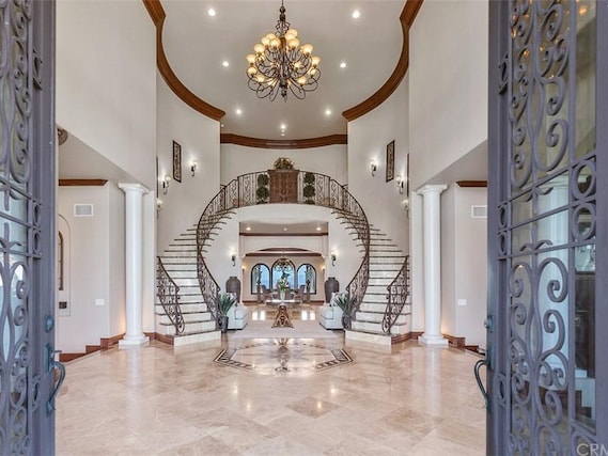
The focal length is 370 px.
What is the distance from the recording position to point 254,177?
52.1 feet

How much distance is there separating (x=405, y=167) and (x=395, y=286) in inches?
144

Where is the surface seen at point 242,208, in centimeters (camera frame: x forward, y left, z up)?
(1262, 215, 66)

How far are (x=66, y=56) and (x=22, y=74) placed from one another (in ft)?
13.7

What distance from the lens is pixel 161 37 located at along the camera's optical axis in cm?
920

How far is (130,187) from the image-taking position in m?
7.85

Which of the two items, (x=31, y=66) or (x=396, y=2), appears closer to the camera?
(x=31, y=66)

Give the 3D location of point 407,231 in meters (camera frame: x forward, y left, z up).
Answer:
(11.88, -3.29, -0.10)

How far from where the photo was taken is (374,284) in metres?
10.2

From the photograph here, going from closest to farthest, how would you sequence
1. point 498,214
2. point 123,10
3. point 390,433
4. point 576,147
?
point 576,147
point 498,214
point 390,433
point 123,10

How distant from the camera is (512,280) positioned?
1763mm

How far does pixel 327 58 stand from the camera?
410 inches

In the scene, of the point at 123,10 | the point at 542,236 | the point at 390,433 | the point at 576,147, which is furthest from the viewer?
the point at 123,10

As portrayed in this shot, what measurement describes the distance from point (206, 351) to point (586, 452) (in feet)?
23.2

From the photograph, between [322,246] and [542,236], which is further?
[322,246]

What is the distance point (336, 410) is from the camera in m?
4.34

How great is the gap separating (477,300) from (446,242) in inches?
55.5

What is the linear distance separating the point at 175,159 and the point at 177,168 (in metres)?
0.31

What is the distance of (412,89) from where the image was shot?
8.73 m

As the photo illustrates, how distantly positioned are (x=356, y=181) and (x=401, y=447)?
11.2 meters

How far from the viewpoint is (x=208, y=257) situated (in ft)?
39.1

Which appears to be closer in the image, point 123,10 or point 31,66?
point 31,66

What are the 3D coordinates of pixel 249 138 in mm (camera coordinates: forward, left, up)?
(16270, 2434, 3988)
